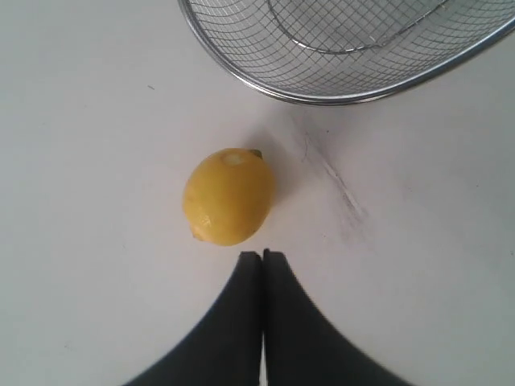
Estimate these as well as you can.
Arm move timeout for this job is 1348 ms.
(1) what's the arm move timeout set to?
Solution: 1348 ms
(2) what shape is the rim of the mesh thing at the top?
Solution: curved, looks round
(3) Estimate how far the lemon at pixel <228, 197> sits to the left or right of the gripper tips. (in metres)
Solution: Left: 0.018 metres.
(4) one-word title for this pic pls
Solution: Lemon
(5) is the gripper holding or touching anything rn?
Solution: nothing that I can see
